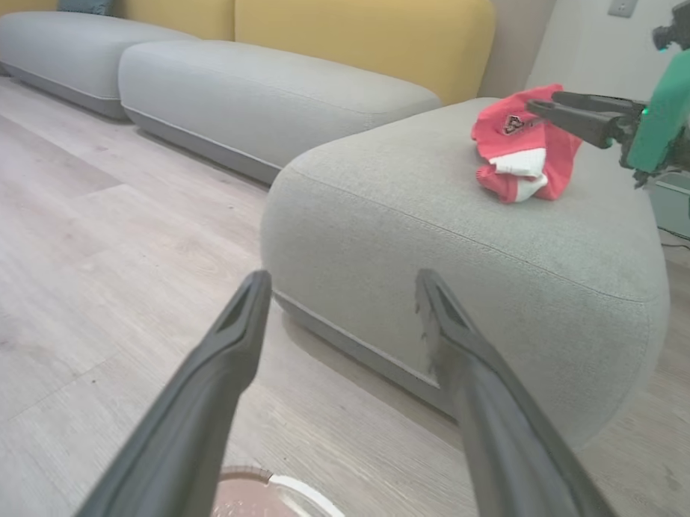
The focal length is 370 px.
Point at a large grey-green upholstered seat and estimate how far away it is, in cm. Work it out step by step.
Position in the image: (439, 226)
Edge pixels: (281, 171), (663, 342)
Size in the image = sqrt((663 - 281)^2 + (342 - 171)^2) = 419 px
Actual size: about 55.2 cm
Depth = focal length * actual size / size in the image = 370 * 55.2 / 419 = 48.7 cm
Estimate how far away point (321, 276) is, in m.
0.583
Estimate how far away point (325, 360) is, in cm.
69.0
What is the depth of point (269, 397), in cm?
61.1
